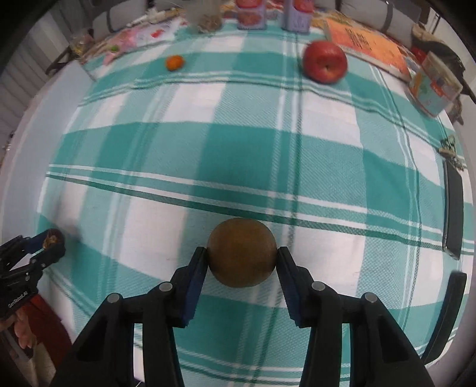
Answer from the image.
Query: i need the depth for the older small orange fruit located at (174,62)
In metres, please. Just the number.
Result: 0.217
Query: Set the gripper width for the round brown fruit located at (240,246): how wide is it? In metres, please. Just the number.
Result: 0.045
